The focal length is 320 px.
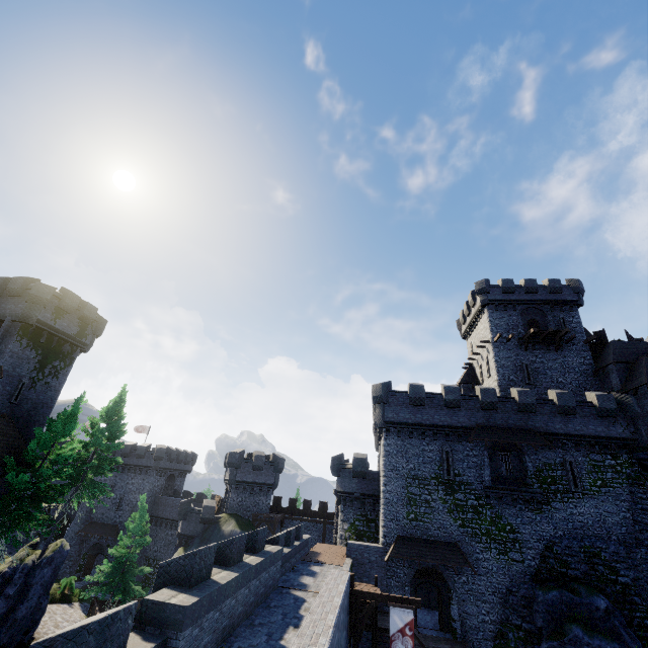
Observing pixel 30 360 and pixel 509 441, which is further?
pixel 30 360

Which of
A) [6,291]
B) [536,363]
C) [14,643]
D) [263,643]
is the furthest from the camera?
[536,363]

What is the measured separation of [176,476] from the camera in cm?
5428

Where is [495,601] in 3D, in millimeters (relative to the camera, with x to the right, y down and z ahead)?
(11984, 19408, 22625)

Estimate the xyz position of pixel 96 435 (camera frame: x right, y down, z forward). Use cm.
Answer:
(-1962, 966, 2797)

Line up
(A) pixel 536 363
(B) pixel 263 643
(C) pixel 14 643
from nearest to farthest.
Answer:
(B) pixel 263 643 < (C) pixel 14 643 < (A) pixel 536 363

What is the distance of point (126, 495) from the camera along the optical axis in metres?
47.6

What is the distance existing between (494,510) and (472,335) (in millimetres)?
24165

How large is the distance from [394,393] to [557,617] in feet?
56.5

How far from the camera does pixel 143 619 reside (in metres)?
8.42

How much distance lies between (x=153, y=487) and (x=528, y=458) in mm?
49629

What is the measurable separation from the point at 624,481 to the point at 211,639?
30.4 metres

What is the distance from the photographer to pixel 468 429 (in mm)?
27578

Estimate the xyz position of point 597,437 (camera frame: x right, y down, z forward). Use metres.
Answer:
(21.93, 9.12, 25.94)

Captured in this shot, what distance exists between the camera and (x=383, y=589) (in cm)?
2369

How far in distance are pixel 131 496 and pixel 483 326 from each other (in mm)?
54440

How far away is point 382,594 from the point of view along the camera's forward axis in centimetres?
1561

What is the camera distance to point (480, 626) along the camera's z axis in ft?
72.7

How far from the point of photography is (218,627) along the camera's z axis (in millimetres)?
10125

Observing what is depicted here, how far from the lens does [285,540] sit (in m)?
21.1

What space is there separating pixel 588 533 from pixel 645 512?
4.36 meters

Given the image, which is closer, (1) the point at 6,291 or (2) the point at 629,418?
(2) the point at 629,418

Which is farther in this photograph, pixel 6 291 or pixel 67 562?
pixel 67 562
